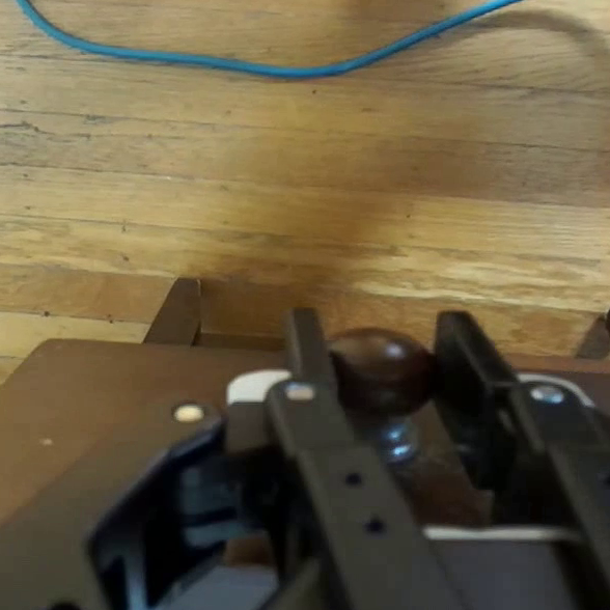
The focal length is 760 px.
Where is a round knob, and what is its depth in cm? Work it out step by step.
Pixel: (383, 360)
Endpoints: (381, 329), (381, 415)
Span in the image = 415 - 329 = 86 px
Physical span: about 1.9 cm
Depth = focal length * physical span / span in the image = 760 * 1.9 / 86 = 16.8 cm
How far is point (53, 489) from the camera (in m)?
0.101
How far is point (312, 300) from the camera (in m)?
0.785
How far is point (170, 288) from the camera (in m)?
0.794
